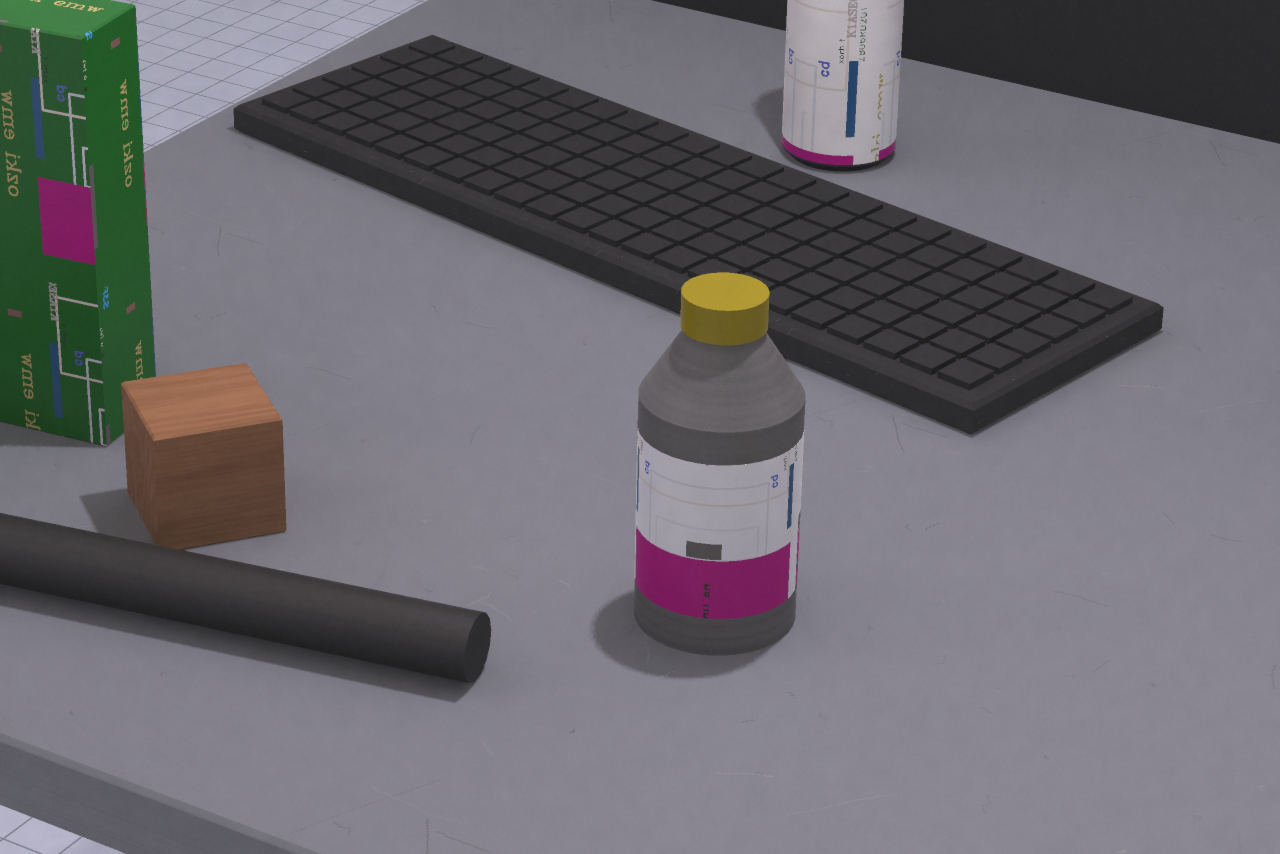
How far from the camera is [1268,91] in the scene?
1585 millimetres

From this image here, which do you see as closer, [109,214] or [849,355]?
[109,214]

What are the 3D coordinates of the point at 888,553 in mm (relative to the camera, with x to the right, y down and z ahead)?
(92, 47, 1246)

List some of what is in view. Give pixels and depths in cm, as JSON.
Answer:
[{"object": "bottle", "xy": [719, 477], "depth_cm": 114.7}]

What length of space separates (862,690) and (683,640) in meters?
0.07

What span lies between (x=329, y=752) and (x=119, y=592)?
0.370ft

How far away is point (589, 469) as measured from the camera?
4.260 ft

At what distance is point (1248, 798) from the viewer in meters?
1.11

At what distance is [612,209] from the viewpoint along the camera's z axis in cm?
147.2

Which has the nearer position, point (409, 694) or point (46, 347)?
point (409, 694)

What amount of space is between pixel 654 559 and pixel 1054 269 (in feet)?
1.06

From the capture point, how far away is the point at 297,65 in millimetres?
3627

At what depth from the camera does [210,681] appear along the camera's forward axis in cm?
116.0

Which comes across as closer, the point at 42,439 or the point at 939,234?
the point at 42,439

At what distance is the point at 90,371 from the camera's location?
1.29m

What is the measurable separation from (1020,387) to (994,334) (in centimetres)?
3.6

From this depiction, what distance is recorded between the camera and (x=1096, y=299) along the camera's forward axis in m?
1.40

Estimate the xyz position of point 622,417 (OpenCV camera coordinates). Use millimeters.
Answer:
(-7, -4, 1337)
